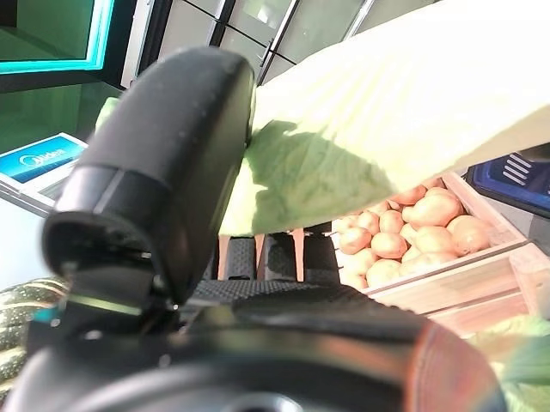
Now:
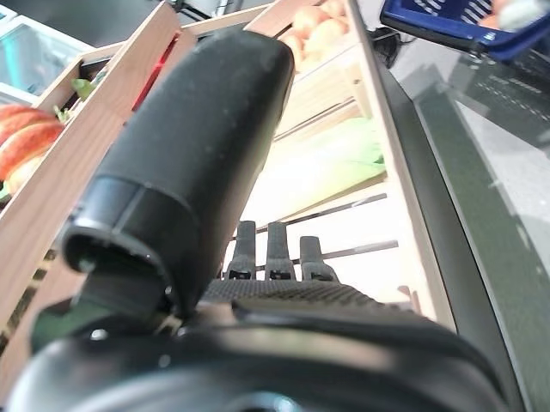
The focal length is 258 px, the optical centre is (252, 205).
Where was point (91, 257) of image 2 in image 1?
on the gripper
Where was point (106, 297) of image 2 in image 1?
on the gripper
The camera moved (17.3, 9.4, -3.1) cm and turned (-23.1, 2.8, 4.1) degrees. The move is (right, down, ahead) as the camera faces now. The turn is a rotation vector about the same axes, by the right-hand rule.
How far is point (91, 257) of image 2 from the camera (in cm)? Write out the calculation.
In image 1: it moves with the camera, so can't triangulate
Depth: about 5.5 cm
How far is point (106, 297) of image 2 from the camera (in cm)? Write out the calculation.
In image 1: it moves with the camera, so can't triangulate
Depth: about 5.2 cm
